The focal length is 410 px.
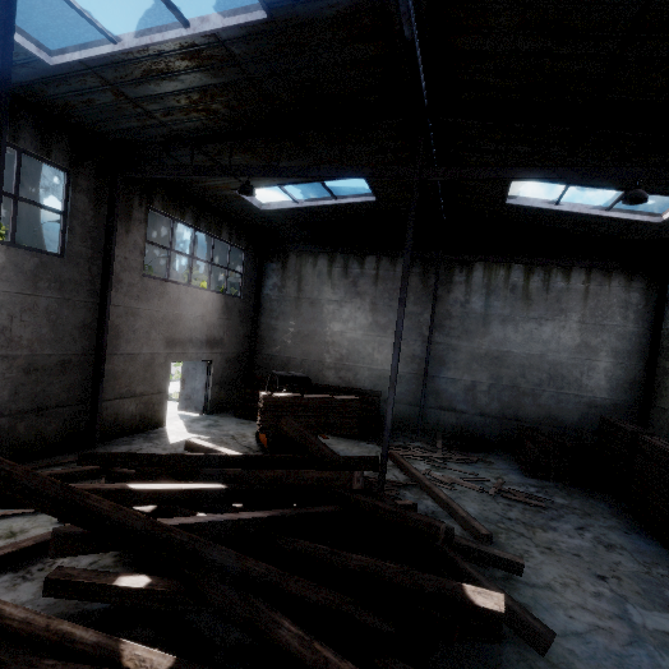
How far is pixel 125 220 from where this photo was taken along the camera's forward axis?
1180cm

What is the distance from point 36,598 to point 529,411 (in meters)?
15.1

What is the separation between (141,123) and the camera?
995cm

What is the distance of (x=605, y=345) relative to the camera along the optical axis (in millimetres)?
14502

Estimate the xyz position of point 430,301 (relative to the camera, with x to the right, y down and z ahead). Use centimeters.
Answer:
(396, -129, 1653)

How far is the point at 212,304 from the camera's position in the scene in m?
15.9

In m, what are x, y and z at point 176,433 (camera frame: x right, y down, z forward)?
(-5.04, 3.22, 13.32)

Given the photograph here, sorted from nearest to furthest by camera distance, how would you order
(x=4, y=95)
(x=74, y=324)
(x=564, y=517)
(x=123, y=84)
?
(x=4, y=95) < (x=123, y=84) < (x=564, y=517) < (x=74, y=324)

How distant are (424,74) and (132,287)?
938cm

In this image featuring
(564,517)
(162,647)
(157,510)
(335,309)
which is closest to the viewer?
(162,647)

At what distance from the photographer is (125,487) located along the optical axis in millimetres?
5783

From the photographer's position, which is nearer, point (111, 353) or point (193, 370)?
point (111, 353)

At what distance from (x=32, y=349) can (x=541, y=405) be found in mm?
15915

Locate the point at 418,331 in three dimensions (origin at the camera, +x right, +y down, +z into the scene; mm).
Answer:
(3473, -95, 16639)

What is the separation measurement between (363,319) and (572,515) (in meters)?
10.4

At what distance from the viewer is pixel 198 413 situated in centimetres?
1637

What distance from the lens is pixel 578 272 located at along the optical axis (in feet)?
48.8

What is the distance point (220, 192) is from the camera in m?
14.1

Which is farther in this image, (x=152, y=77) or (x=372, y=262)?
(x=372, y=262)

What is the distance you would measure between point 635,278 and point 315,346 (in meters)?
12.5

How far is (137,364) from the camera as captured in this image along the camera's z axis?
1263 centimetres

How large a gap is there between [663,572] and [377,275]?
13.0 metres
